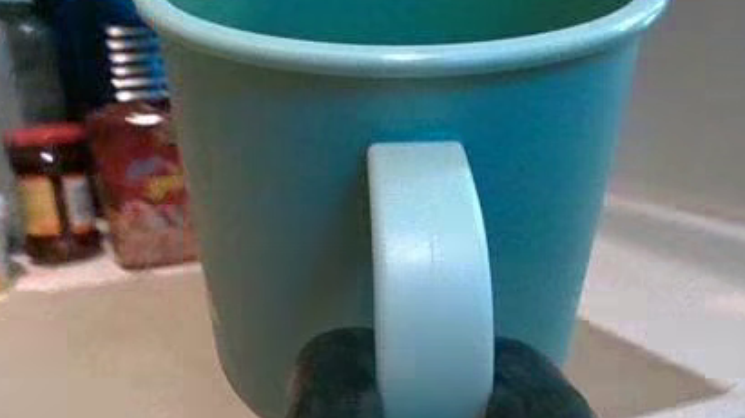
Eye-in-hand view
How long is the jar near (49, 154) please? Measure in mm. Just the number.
105
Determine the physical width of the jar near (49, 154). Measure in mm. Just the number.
52
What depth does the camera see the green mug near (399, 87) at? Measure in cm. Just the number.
9
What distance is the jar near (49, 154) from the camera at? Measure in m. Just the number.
0.56
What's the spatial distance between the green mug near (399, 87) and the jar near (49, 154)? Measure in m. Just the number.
0.53
